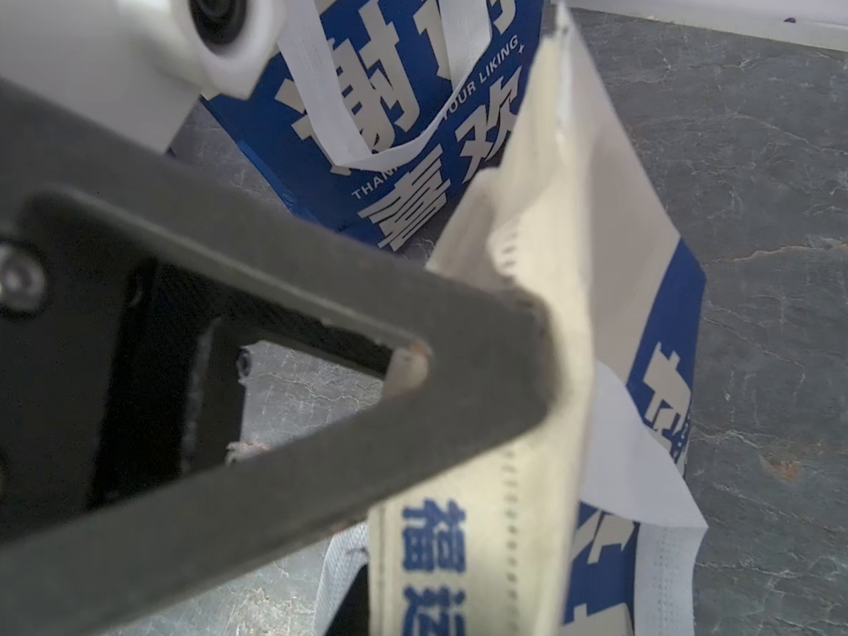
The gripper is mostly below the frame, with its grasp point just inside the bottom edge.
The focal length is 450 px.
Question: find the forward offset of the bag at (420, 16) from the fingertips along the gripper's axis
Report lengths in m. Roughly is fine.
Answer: 0.21 m

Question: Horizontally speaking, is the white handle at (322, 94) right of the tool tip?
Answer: no

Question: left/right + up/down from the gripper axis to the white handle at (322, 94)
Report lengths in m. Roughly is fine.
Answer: left by 0.05 m, up by 0.09 m

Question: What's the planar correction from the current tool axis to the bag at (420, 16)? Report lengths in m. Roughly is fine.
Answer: left by 0.01 m, up by 0.12 m

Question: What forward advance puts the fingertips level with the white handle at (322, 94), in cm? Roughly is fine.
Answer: 17 cm

